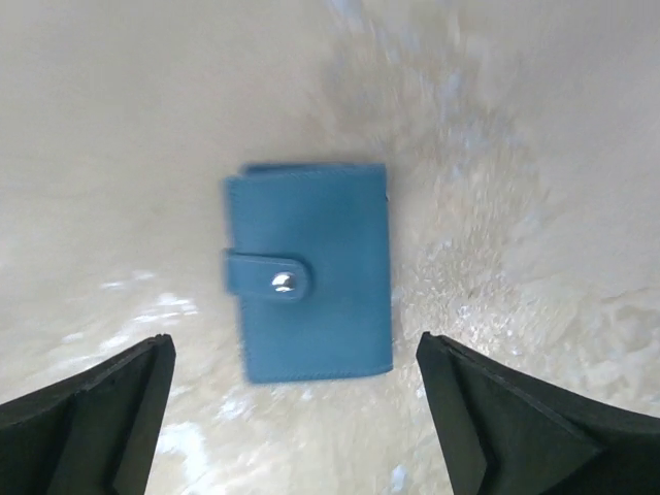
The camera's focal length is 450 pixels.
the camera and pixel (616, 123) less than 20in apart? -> Yes
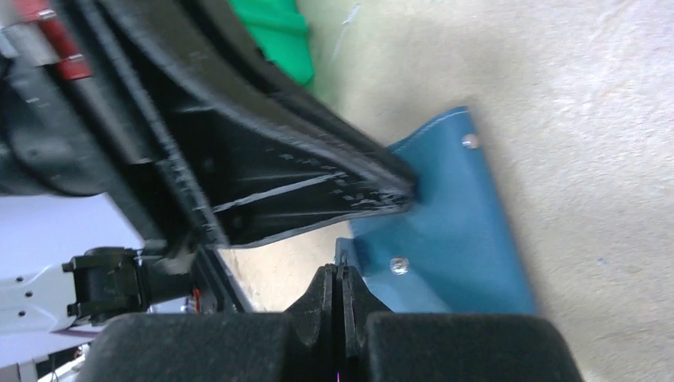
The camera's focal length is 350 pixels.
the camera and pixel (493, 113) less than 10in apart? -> Yes
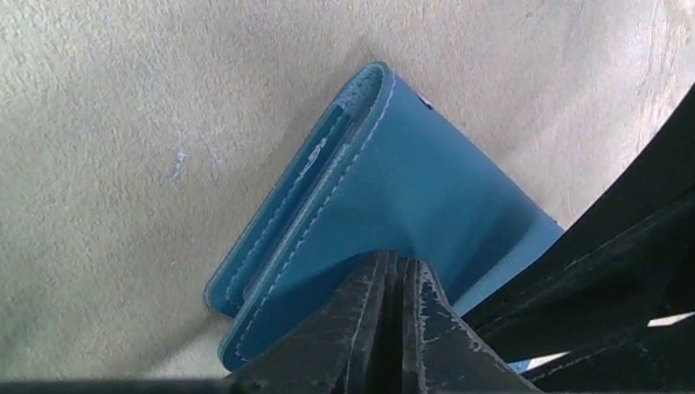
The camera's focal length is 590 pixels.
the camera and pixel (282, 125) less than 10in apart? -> Yes
